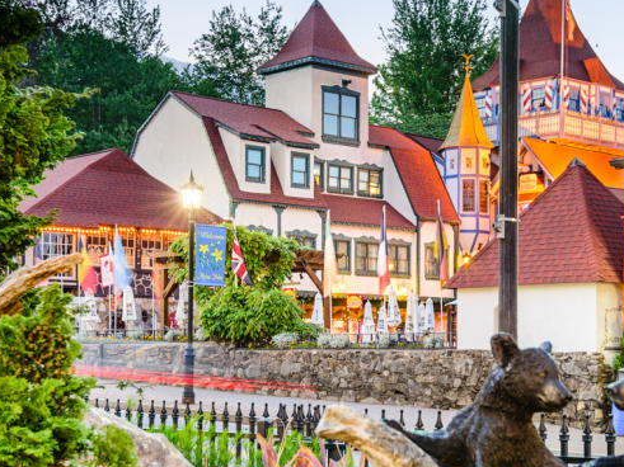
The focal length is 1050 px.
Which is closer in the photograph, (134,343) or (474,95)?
(134,343)

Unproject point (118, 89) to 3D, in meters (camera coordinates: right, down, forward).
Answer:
(-10.57, -7.97, 59.88)

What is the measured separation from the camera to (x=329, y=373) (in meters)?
23.5

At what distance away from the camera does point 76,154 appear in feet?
173

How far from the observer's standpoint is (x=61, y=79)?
5892 centimetres

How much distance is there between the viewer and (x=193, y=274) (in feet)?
69.2

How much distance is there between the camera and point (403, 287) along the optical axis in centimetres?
4375

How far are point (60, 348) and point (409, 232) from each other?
39.8 meters

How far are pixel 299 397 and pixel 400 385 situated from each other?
234 cm

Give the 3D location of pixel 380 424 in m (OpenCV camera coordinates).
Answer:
(0.26, 0.73, 4.01)

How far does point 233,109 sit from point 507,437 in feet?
128

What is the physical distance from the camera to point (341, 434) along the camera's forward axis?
3.96 metres

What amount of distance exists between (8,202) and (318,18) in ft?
125

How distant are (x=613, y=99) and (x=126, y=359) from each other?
23.5m

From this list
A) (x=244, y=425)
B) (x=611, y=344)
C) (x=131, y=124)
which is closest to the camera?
(x=244, y=425)

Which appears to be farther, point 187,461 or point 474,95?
point 474,95

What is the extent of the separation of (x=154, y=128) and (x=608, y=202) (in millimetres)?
24635

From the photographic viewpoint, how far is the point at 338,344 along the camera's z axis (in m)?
24.8

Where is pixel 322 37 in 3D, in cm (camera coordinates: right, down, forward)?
(47, -814, 4396)

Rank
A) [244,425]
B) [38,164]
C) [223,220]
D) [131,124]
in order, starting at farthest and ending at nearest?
[131,124] → [223,220] → [244,425] → [38,164]

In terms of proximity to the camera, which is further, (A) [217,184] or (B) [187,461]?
(A) [217,184]

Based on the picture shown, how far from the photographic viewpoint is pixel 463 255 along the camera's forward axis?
4037cm

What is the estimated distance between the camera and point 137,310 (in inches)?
1498
